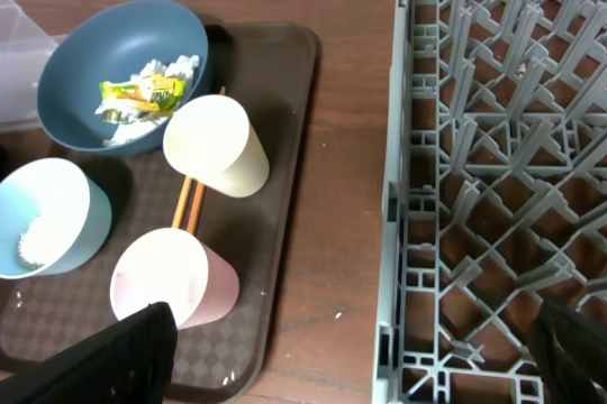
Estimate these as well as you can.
Where, left or right, would the bowl at [47, 191] be in a left-right mirrored copy of the picture?
Right
If the photo were mistakenly rotated 180 degrees and then flipped top-to-bottom, which side of centre would the black tray at [50, 309] be on, right or left?
Right
